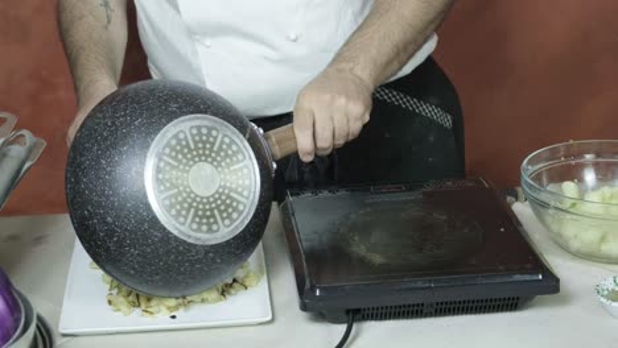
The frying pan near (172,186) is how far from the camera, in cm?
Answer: Around 164 cm.
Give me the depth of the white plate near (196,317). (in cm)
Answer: Around 176 cm.
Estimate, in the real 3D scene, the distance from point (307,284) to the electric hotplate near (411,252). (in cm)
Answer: Around 15 cm.
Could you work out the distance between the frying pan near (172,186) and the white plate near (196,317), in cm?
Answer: Around 21 cm.
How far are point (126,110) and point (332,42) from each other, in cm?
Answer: Around 61 cm.
